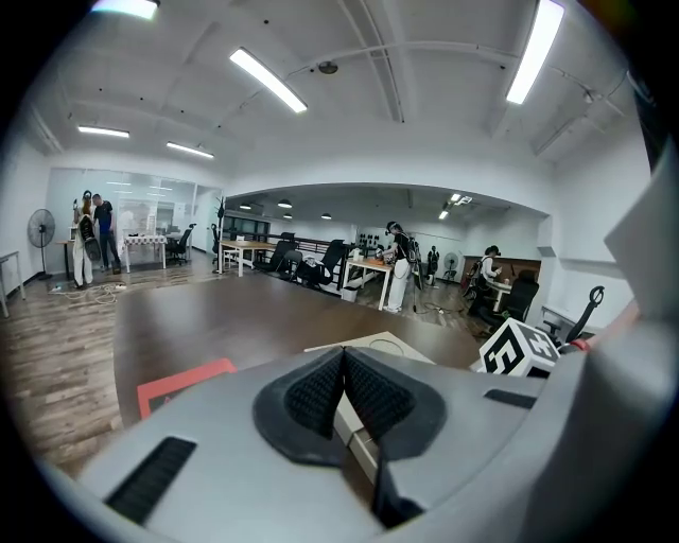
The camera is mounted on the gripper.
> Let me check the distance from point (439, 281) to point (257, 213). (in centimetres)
678.5cm
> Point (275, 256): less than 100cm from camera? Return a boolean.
false
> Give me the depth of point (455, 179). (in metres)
1.875m
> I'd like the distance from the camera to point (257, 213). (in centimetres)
518.9cm
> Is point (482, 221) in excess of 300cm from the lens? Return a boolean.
true
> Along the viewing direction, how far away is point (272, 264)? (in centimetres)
267.1cm
